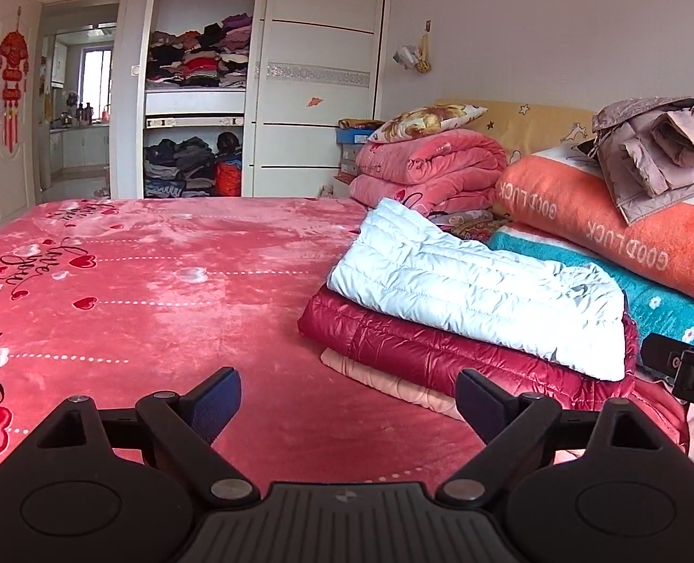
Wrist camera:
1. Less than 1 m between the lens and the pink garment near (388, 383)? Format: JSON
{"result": true}
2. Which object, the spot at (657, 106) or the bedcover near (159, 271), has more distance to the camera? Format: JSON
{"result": "bedcover near (159, 271)"}
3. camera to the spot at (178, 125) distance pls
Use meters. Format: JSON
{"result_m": 2.22}
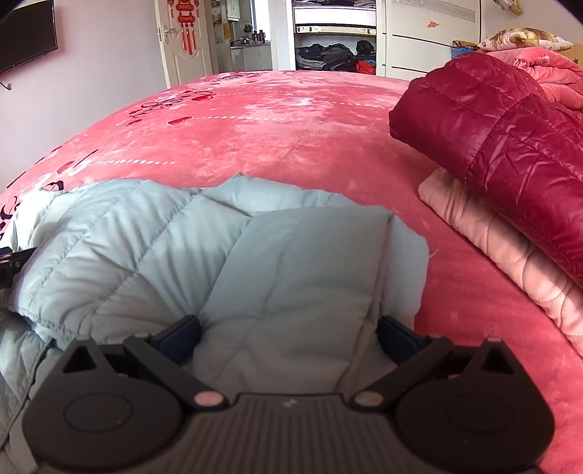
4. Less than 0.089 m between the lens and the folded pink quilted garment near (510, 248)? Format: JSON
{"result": false}
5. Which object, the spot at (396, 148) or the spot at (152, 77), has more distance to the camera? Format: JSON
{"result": "spot at (152, 77)"}
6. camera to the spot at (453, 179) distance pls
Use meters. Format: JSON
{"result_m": 0.22}
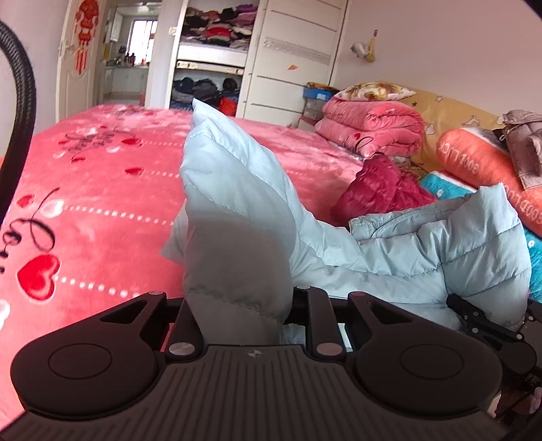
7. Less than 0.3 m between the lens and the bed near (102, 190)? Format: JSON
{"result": false}
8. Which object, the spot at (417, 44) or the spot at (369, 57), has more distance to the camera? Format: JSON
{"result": "spot at (369, 57)"}
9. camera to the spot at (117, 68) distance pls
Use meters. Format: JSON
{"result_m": 3.06}
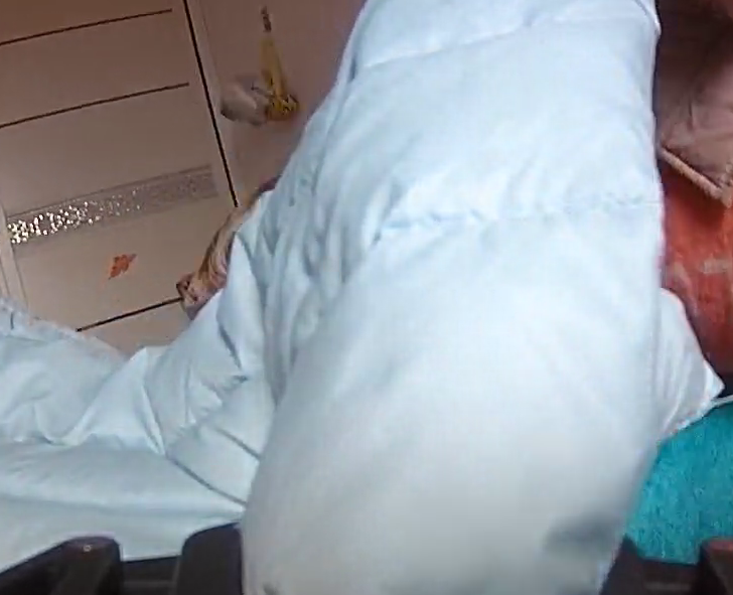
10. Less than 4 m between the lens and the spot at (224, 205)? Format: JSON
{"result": true}
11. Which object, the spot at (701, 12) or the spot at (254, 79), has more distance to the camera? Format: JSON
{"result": "spot at (254, 79)"}
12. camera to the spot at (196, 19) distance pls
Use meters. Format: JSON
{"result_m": 2.52}
